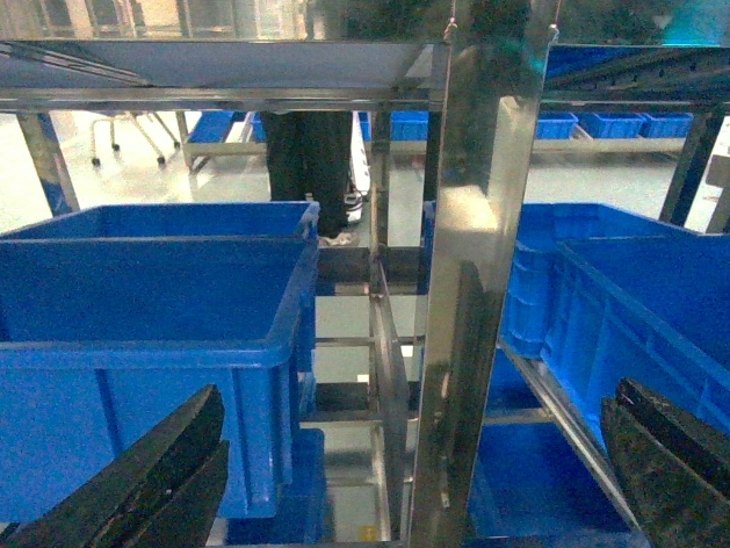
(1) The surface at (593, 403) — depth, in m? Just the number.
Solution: 0.500
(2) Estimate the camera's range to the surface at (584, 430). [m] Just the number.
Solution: 0.539
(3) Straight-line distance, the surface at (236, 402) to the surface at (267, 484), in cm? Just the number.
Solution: 9.0
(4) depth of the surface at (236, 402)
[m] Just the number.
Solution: 0.359
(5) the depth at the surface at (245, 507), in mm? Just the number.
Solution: 397
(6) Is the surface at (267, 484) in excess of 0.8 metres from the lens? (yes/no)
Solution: No.
